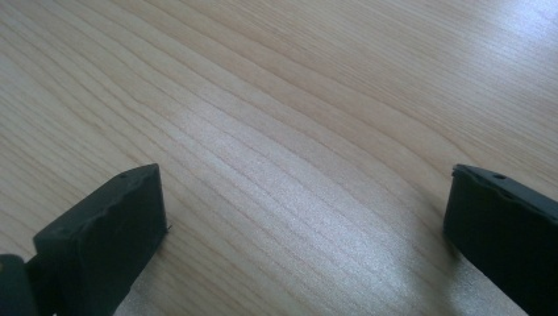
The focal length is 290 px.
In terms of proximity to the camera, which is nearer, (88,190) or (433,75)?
(88,190)

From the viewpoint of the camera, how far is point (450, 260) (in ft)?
0.302

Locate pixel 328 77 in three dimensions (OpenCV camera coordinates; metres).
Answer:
(0.022, -0.035, 0.125)

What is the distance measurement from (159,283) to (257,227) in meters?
0.035

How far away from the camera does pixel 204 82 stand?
124mm

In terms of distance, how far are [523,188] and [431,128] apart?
5.1 centimetres

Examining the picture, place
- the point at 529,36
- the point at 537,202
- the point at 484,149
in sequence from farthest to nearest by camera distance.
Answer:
the point at 529,36 → the point at 484,149 → the point at 537,202

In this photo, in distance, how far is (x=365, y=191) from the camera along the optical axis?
0.334 feet

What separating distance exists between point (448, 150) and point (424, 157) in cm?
1.0

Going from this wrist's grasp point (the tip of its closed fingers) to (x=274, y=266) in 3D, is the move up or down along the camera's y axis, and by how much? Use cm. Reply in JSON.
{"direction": "down", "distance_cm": 2.8}

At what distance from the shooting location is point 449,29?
138mm

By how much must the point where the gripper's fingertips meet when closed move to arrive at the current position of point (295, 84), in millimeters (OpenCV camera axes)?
(-2, -38, 11)

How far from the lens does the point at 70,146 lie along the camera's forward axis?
0.362ft

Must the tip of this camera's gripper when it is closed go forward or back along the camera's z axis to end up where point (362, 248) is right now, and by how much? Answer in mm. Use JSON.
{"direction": "back", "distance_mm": 19}

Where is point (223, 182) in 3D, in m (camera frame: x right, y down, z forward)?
(-0.020, 0.009, 0.104)

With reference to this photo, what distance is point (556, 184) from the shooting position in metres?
0.103

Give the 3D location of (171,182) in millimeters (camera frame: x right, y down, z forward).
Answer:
(-39, 9, 104)

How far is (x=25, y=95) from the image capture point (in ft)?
0.397

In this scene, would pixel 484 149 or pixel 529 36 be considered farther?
pixel 529 36

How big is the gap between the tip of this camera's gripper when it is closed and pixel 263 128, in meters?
0.023

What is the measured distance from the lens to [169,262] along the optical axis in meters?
0.092

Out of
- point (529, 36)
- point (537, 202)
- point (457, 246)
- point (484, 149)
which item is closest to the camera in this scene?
point (537, 202)

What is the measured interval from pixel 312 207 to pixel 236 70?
2.73 inches

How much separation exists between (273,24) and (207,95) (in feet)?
0.169

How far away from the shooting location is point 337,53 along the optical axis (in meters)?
0.131

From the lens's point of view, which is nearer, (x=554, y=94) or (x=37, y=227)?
(x=37, y=227)
